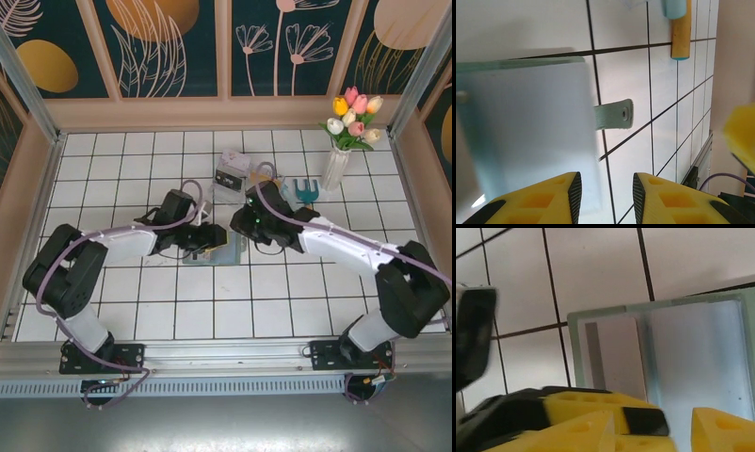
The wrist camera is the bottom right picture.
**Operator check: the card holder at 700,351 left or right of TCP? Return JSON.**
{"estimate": "right"}

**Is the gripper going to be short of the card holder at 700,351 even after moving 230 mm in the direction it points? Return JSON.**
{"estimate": false}

